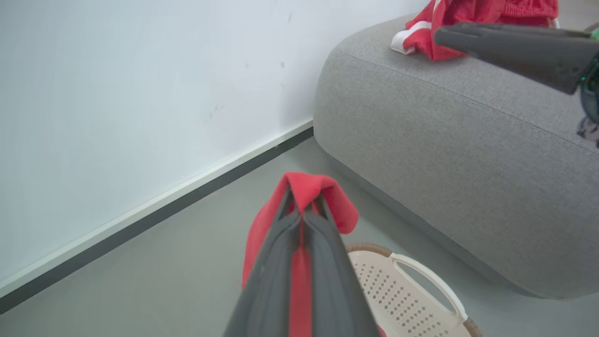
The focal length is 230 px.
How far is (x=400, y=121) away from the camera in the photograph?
0.359 meters

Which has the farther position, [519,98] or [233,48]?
[233,48]

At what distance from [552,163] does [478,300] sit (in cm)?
31.7

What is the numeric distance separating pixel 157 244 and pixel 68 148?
0.249m

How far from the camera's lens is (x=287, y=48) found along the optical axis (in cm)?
52.0

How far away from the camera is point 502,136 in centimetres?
28.1

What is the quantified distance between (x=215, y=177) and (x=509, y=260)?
59.2 centimetres

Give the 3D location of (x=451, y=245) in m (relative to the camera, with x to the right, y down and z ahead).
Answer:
(0.265, 0.118, 0.390)

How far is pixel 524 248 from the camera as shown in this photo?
29.9 centimetres

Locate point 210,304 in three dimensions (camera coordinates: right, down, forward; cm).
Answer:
(-16.8, 23.5, 41.4)

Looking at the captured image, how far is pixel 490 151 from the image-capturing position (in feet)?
0.952

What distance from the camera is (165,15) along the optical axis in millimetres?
337

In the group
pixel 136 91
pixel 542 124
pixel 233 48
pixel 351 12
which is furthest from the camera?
pixel 351 12

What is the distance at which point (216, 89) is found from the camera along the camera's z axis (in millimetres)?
462

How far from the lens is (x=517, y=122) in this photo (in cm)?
27.3

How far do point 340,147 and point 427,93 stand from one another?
18.9 centimetres

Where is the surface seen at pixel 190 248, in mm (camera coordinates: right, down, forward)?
(-240, 151, 488)

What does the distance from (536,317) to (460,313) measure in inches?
11.87

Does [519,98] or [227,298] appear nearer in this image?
[519,98]

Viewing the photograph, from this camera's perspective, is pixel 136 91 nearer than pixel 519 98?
No

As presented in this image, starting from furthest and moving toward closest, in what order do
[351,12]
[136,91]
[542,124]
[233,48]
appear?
[351,12] → [233,48] → [136,91] → [542,124]

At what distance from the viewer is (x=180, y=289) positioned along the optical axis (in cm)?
43.0

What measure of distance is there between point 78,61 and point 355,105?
0.427 m
